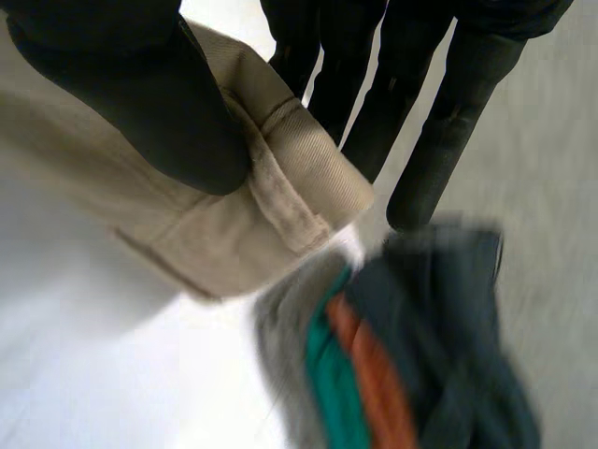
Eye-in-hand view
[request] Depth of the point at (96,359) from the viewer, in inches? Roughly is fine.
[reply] around 8 in
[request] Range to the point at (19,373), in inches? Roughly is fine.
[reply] around 7 in
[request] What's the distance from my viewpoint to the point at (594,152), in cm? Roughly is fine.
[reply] around 55 cm
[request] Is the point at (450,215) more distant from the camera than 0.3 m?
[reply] yes
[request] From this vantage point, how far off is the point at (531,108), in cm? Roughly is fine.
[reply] around 56 cm
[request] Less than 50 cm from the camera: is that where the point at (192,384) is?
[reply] yes
